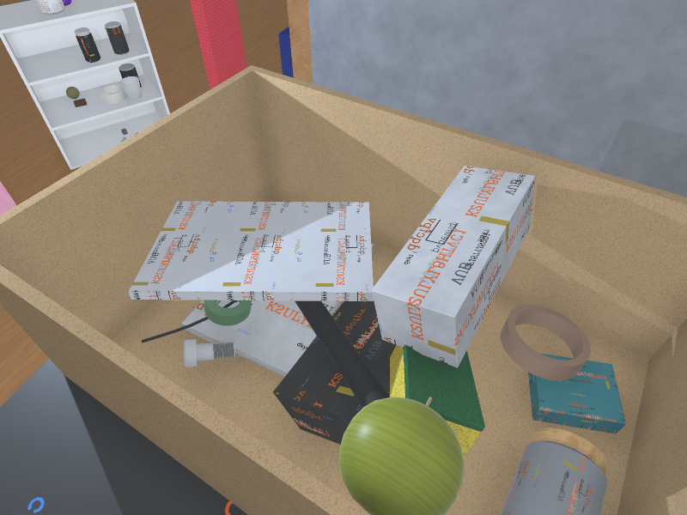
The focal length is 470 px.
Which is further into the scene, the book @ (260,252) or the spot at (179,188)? Probably the spot at (179,188).
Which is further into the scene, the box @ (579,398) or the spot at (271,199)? Probably the spot at (271,199).
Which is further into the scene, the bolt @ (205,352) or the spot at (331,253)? Probably the bolt @ (205,352).
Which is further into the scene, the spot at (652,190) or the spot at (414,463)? Probably the spot at (652,190).
